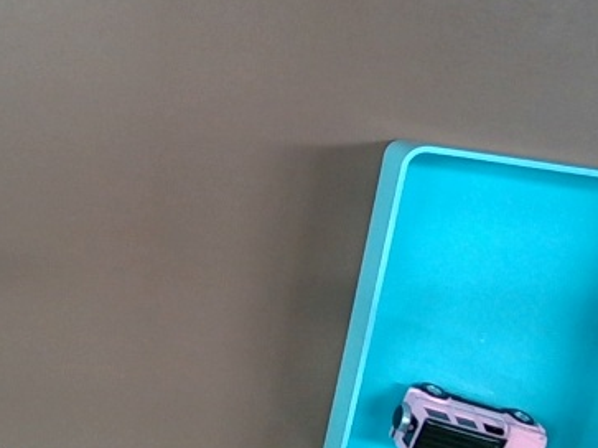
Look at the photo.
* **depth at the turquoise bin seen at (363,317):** 458 millimetres.
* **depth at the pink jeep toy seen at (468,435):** 519 millimetres.
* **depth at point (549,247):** 532 millimetres.
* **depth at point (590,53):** 493 millimetres.
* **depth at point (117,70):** 473 millimetres.
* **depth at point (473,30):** 483 millimetres.
